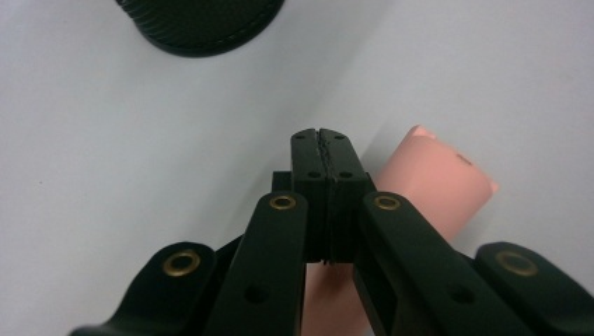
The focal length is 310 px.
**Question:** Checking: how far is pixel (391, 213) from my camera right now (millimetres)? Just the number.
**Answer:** 71

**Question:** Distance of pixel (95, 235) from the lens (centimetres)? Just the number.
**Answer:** 13.1

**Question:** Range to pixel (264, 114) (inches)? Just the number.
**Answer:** 5.3

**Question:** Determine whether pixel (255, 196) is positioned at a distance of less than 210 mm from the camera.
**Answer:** Yep.

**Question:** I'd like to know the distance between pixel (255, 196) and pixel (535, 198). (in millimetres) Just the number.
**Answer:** 107

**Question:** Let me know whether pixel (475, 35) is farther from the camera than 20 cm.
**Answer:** Nope.

